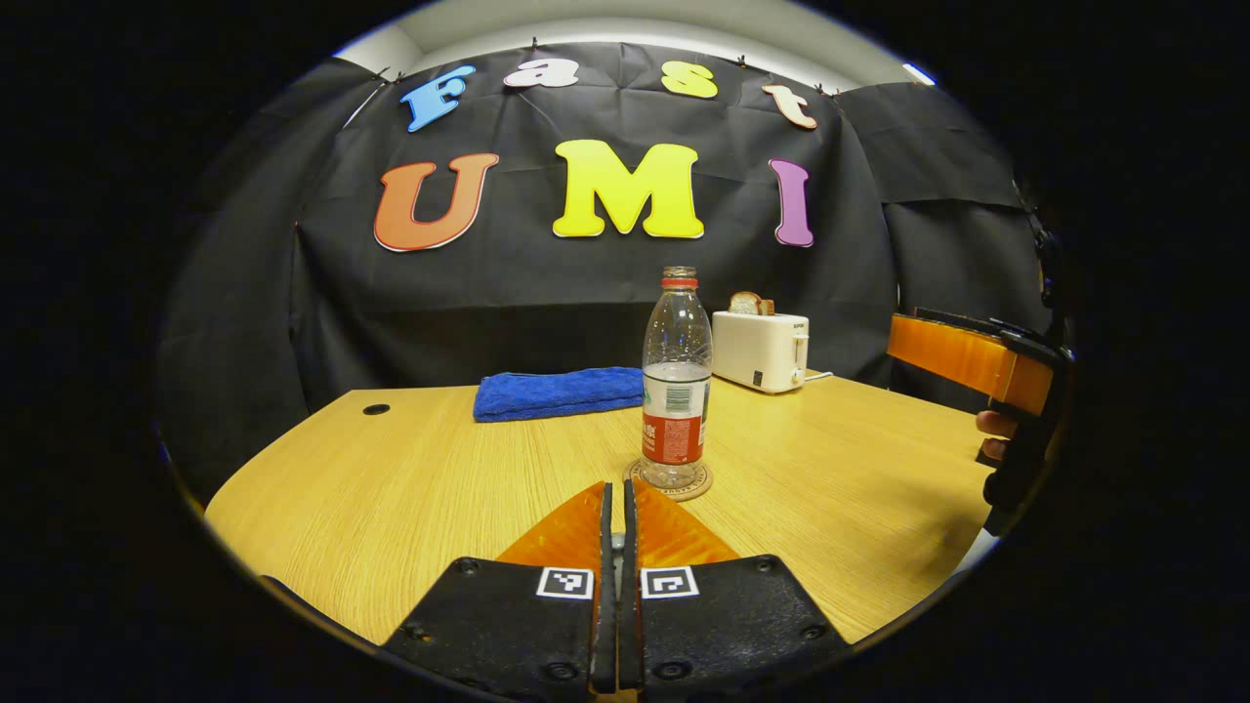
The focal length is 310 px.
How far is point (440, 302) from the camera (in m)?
0.575
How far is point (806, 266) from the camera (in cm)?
71.9
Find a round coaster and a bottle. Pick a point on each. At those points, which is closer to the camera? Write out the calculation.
Round coaster: pixel (700, 484), depth: about 27.3 cm
Bottle: pixel (679, 328), depth: about 23.8 cm
Depths: 23.8 < 27.3
Closer: bottle
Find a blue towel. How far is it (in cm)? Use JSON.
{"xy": [519, 396], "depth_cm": 47.0}
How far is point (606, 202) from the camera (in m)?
0.620
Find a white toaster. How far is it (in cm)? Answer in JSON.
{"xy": [757, 340], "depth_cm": 53.0}
